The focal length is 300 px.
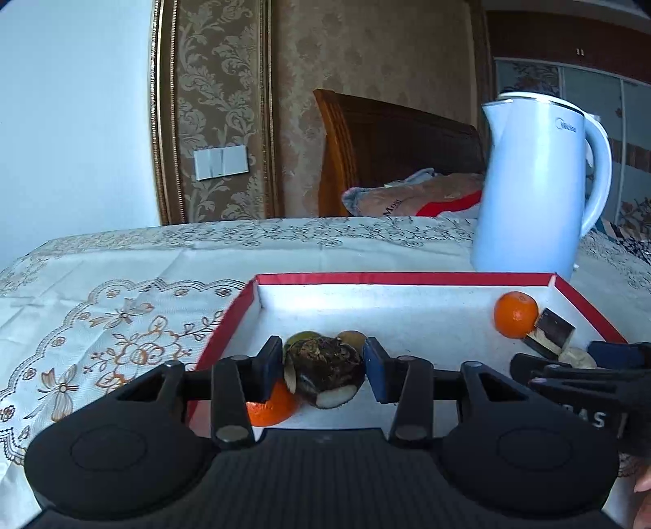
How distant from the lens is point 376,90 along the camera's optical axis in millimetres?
1311

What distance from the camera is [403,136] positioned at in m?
1.388

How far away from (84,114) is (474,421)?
994mm

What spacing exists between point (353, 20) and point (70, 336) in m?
1.555

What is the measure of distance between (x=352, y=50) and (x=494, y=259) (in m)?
1.280

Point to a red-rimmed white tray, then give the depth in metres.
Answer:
[407, 278], 0.275 metres

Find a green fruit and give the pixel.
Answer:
[303, 337]

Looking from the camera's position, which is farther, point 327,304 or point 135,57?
point 135,57

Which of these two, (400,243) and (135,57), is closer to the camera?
(400,243)

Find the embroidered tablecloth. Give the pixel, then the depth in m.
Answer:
(102,318), 0.265 m

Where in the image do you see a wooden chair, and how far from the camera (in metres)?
[387,151], 1.291 metres

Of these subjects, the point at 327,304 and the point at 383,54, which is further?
the point at 383,54

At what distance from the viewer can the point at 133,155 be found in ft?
2.271

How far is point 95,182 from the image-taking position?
26.31 inches

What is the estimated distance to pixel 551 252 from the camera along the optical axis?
0.927ft

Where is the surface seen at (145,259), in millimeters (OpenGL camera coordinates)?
(-266, 17, -406)

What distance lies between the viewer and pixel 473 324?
0.806 feet

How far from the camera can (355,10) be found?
105.4 centimetres

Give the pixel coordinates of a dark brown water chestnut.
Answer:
(328,372)

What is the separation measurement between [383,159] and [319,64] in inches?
20.07

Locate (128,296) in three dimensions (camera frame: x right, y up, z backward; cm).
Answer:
(-22.9, -3.0, -30.7)

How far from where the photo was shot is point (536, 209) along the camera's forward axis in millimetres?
278

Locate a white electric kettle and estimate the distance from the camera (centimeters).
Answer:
[533,191], 27.4 centimeters
